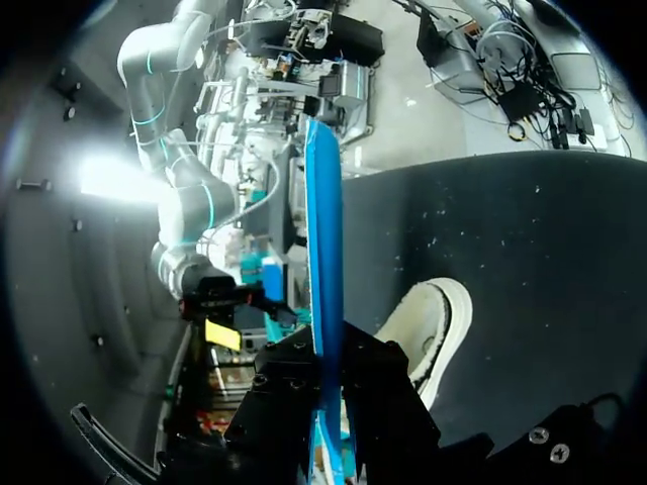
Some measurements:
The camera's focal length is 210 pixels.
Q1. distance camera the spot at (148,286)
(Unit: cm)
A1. 291.2

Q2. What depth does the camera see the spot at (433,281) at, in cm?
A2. 21.7

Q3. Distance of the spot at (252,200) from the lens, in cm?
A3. 234.5

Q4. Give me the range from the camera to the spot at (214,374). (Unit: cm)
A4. 347.7

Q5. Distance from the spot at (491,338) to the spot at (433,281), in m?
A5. 0.097

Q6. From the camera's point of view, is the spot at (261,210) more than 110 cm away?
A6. Yes.

